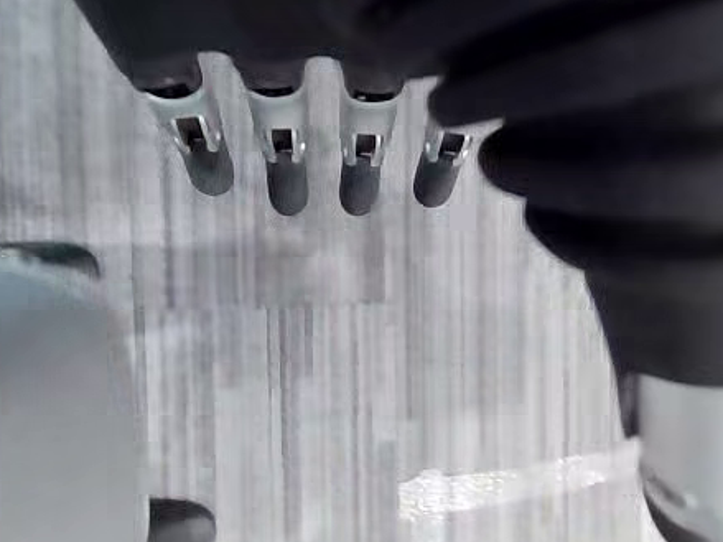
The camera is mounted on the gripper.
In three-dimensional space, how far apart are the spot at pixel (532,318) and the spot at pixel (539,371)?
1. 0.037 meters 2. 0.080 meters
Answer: 2. 0.080 meters
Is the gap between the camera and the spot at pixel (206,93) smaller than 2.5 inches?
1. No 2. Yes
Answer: 1. No
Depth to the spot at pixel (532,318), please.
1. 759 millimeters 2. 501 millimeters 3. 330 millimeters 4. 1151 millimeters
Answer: 1. 759 millimeters
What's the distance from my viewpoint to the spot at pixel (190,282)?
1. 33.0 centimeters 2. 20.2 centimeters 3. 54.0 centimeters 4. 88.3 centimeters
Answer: 3. 54.0 centimeters
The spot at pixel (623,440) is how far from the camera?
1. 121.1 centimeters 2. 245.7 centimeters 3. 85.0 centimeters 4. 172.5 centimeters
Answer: 3. 85.0 centimeters
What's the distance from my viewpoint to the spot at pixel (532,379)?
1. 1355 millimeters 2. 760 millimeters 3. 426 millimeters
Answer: 2. 760 millimeters
